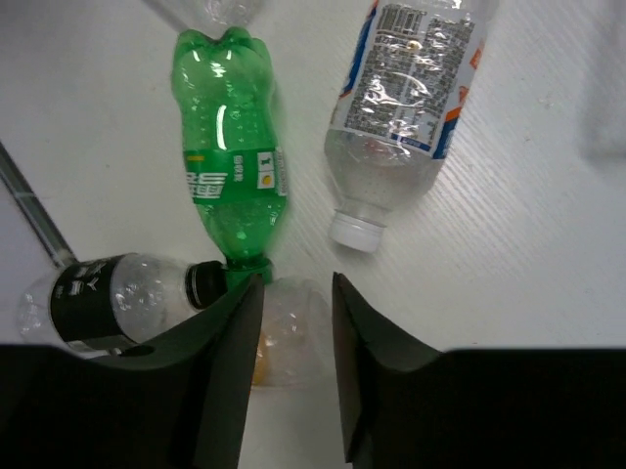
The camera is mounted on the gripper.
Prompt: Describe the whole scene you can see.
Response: Several plastic items, some green and some clear, lie scattered on a pale surface. Your dark gripper fingers reach in from the bottom of the view, and a thin grey rod is visible at the left.

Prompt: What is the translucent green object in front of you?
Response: A plastic drink bottle

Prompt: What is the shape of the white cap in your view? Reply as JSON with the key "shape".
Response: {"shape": "short cylinder"}

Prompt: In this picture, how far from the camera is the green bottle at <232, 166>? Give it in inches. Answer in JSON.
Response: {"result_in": 8.6}

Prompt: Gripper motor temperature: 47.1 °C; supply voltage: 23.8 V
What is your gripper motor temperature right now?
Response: 47.1 °C

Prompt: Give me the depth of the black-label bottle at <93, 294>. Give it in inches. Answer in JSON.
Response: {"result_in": 9.2}

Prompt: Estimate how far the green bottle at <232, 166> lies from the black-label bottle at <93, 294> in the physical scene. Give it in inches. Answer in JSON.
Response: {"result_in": 4.6}

